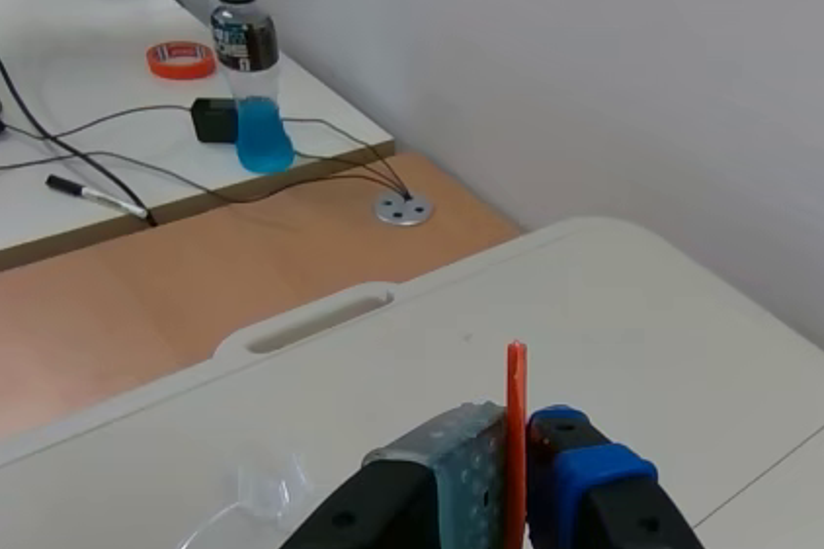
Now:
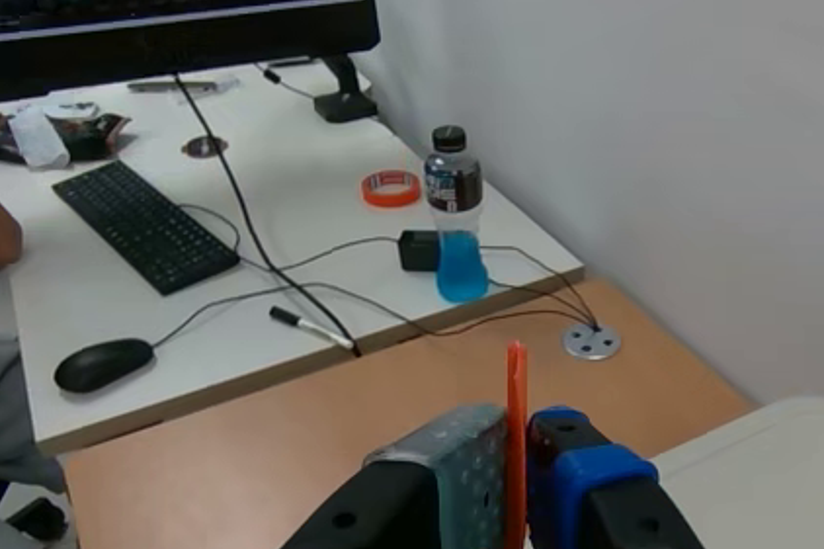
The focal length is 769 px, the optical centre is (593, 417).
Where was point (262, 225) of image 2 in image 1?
[29, 91]
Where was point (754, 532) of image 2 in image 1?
[538, 326]
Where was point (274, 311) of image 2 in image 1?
[52, 180]
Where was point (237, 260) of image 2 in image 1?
[1, 128]
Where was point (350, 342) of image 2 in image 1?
[143, 211]
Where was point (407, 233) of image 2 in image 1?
[200, 101]
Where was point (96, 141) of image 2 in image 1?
out of view
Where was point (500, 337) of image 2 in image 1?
[309, 205]
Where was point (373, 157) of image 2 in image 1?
[158, 27]
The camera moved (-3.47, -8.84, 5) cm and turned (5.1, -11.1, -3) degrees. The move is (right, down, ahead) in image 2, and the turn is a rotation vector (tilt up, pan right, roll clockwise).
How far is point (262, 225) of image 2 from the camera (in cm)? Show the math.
In image 1: (29, 91)
Lens distortion: too large to triangulate
Depth by eye ≈ 111.2 cm
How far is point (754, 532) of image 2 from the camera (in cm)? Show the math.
In image 1: (538, 326)
Lens distortion: small
With the camera's turn undone = (538, 326) rotated by (-5.1, 11.1, 3) degrees = (691, 396)
Parallax in y = 396 - 532 = -136 px
Pixels from centre = 396 - 417 = -21 px
Depth = (focal length * move down - pixels from centre * move ahead) / parallax = (769 * (-8.84) - (-21) * 5) / (-136) = (-6797.96 - (-105)) / (-136) = -6692.96 / (-136) = 49.2 cm
